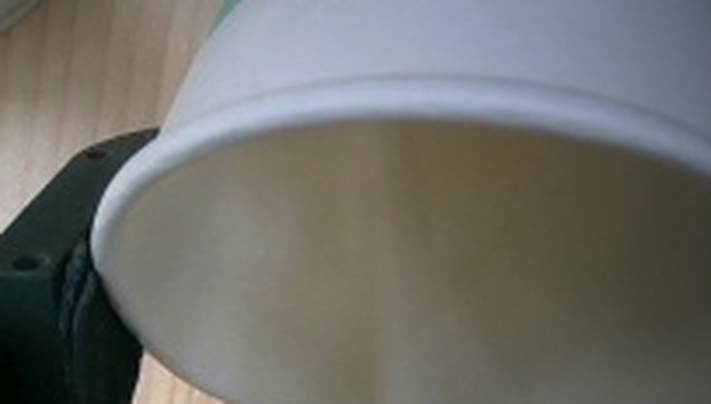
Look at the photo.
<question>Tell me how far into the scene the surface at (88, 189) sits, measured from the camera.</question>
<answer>Roughly 8.7 centimeters.</answer>
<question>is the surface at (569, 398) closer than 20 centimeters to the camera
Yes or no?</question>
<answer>Yes.</answer>
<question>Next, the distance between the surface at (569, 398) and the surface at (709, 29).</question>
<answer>Roughly 5.1 centimeters.</answer>
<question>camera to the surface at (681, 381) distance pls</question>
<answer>Roughly 8.7 centimeters.</answer>
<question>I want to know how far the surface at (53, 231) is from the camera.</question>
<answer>Roughly 7.8 centimeters.</answer>
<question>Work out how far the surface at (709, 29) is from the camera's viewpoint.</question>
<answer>Roughly 6.5 centimeters.</answer>
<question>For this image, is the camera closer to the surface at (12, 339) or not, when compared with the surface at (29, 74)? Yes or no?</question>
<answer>Yes.</answer>
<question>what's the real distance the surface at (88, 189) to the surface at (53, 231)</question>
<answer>Roughly 1.0 centimeters.</answer>
